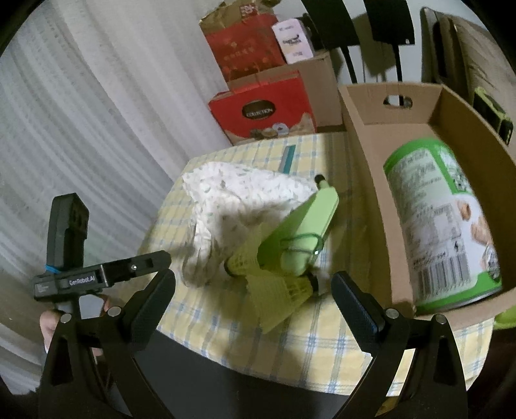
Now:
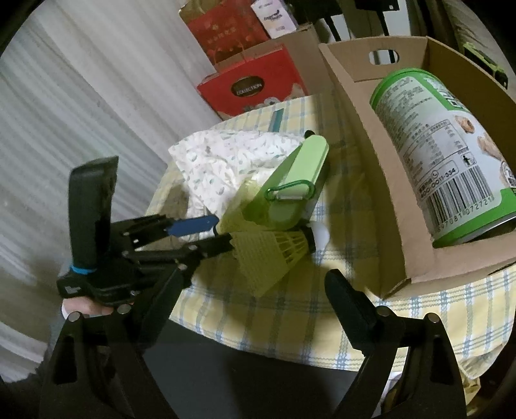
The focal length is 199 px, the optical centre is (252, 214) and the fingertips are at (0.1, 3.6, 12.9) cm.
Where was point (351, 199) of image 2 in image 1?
[352, 253]
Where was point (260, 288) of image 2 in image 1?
[267, 324]
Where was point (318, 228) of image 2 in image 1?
[322, 277]
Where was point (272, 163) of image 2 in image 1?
[284, 206]
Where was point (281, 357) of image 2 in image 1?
[281, 382]
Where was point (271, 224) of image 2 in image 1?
[282, 271]
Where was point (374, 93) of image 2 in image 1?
[390, 159]
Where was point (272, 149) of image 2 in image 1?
[285, 193]
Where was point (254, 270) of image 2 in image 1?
[262, 308]
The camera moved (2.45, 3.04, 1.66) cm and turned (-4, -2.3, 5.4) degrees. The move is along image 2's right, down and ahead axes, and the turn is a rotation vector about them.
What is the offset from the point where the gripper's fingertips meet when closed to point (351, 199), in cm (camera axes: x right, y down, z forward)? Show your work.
Same point in image 1: (352, 253)
Lens distortion: too large to triangulate
Depth ≈ 18.2 cm
Right of the camera ≈ 9.9 cm
Down from the camera ≈ -1.4 cm
From the fingertips = (right, down, depth) - fingertips = (9.9, -1.4, 18.2) - (0.1, 3.6, 12.9) = (9.8, -5.0, 5.3) cm
Between the fingers? no
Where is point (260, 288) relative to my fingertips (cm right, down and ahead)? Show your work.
Same point in image 1: (267, 324)
Lens distortion: too large to triangulate
Depth ≈ 15.0 cm
Right of the camera ≈ 0.6 cm
Down from the camera ≈ 5.9 cm
From the fingertips = (right, down, depth) - fingertips = (0.6, 5.9, 15.0) - (0.1, 3.6, 12.9) = (0.5, 2.3, 2.1) cm
Between the fingers? no
